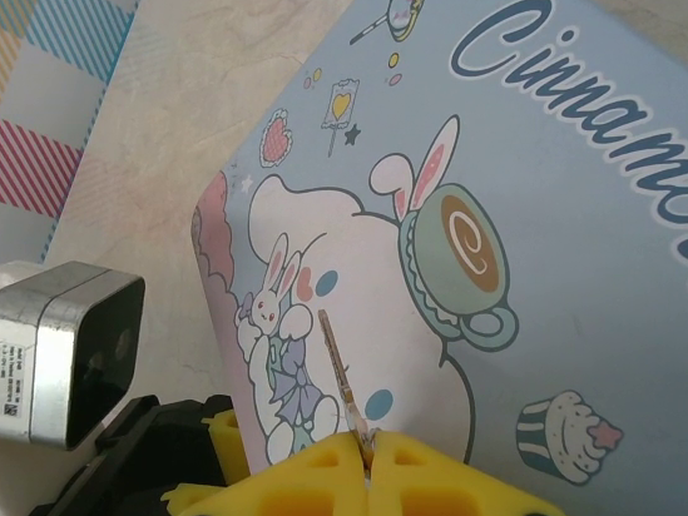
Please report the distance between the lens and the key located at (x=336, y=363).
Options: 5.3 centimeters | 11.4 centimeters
11.4 centimeters
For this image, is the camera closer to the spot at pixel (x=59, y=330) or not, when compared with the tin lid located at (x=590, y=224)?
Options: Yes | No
No
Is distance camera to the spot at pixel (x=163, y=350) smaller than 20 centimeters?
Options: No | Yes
No
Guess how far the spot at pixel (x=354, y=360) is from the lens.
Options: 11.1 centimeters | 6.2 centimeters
11.1 centimeters
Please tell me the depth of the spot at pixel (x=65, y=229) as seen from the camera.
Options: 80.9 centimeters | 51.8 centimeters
51.8 centimeters
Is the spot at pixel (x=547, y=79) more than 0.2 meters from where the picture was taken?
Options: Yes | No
No
